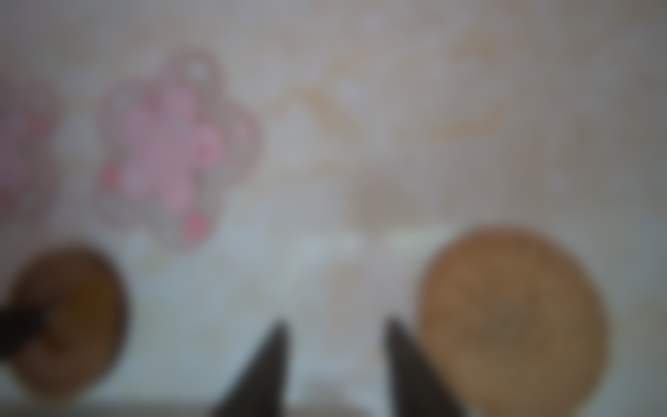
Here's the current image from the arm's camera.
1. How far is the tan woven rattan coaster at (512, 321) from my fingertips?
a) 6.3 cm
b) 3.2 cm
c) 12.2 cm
c
